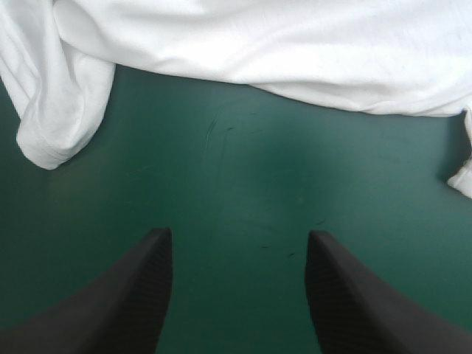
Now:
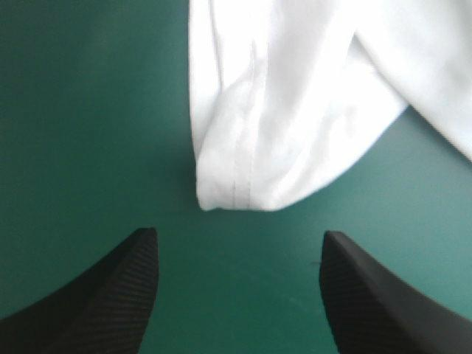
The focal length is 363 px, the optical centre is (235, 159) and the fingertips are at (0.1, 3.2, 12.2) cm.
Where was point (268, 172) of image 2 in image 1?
[49, 127]
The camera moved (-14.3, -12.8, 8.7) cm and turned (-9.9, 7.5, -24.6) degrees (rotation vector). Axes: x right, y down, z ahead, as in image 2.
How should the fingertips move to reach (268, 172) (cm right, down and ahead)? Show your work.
Same point in image 1: (49, 127)
Lens distortion: small
With the camera's turn undone = (49, 127) rotated by (9.9, -7.5, 24.6) degrees = (23, -38)
Disparity in x = 23 - 268 = -245 px
Pixels from centre = 23 - 235 = -212 px
Depth = (focal length × move right - pixels from centre × move ahead) / disparity = (363 × (-14.3) - (-212) × 8.7) / (-245) = (-5190.9 - (-1844.4)) / (-245) = -3346.5 / (-245) = 13.7 cm
Right of the camera = (x - centre x) × depth / focal length = (268 - 235) × 13.7 / 363 = 1.2 cm
Down from the camera = (y - centre y) × depth / focal length = (172 - 159) × 13.7 / 363 = 0.5 cm
Offset = (right, down, depth) - fingertips = (1.2, 0.5, 13.7) - (0.1, 3.2, 12.2) = (1.1, -2.7, 1.5) cm
Between the fingers? no
